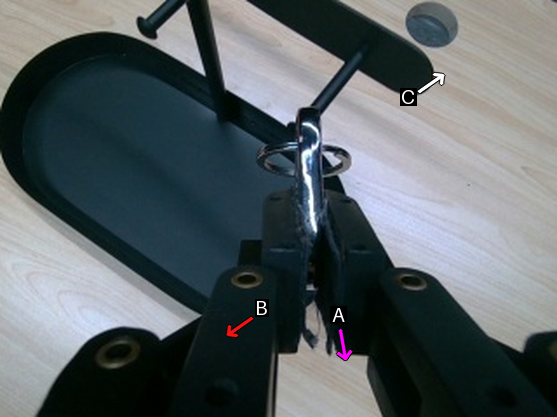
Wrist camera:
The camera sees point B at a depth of 2.3 in.
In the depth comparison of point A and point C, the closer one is point A.
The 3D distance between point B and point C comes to 14.0 in.
